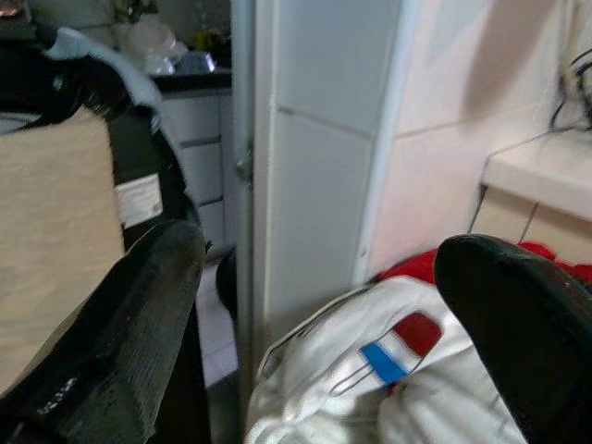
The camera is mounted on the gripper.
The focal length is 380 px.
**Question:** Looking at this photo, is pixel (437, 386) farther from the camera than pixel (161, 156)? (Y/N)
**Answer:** N

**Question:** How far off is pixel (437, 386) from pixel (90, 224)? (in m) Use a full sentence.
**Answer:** In the real scene, pixel (90, 224) and pixel (437, 386) are separated by 0.318 m, point to point.

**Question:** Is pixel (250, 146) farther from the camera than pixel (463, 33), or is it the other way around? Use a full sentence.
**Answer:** Out of pixel (250, 146) and pixel (463, 33), the one further from the camera is pixel (250, 146).

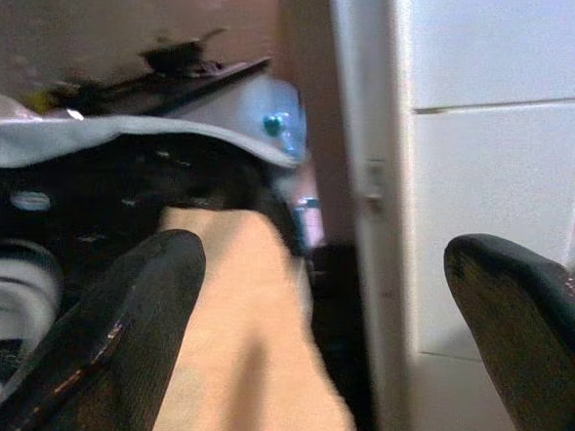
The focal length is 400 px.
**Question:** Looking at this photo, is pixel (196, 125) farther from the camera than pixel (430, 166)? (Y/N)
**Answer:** N

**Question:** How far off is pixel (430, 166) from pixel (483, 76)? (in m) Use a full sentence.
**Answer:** In the real scene, pixel (483, 76) and pixel (430, 166) are separated by 0.083 m, point to point.

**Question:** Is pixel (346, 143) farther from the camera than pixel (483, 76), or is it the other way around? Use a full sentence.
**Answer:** Out of pixel (346, 143) and pixel (483, 76), the one further from the camera is pixel (346, 143).

